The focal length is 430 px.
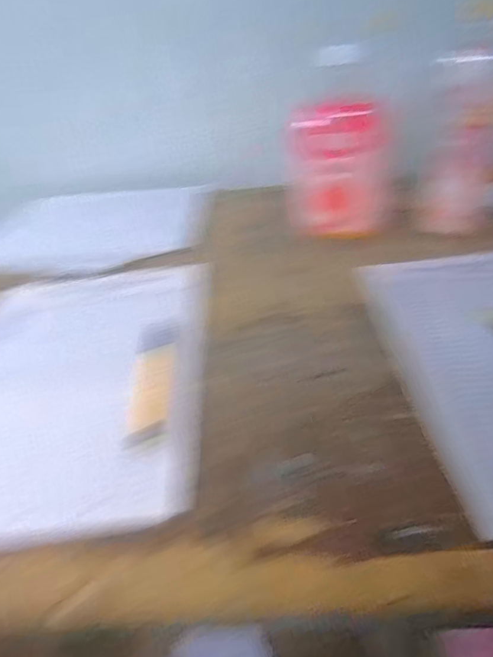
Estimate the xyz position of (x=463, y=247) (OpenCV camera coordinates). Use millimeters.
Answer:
(256, -96, 492)

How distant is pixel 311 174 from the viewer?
1.593 feet

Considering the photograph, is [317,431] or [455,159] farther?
[455,159]

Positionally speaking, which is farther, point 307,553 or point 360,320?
point 360,320

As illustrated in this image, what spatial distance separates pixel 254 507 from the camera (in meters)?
0.26

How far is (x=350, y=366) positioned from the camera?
34.0cm

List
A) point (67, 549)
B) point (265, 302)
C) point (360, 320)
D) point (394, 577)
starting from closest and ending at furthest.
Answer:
point (394, 577) < point (67, 549) < point (360, 320) < point (265, 302)

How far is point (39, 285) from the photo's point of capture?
477mm

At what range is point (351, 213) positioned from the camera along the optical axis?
47.8 cm

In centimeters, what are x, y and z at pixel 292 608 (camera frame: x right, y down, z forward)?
(2.5, 14.5, 23.3)

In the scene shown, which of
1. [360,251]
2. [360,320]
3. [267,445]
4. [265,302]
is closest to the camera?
[267,445]

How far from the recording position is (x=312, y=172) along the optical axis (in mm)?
484

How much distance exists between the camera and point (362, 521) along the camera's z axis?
0.25 meters

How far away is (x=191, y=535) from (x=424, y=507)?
0.13 m

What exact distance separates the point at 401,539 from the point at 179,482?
13.3 centimetres

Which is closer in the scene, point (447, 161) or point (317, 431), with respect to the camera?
point (317, 431)

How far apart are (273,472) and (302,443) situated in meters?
0.03

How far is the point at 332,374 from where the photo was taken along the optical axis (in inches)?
13.29

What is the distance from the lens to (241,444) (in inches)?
11.71

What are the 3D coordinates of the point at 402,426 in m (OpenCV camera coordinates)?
(0.105, 0.065, 0.289)

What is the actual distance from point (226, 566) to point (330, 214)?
0.38m

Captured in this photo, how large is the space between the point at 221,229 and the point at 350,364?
274 millimetres

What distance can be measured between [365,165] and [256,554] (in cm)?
37.8
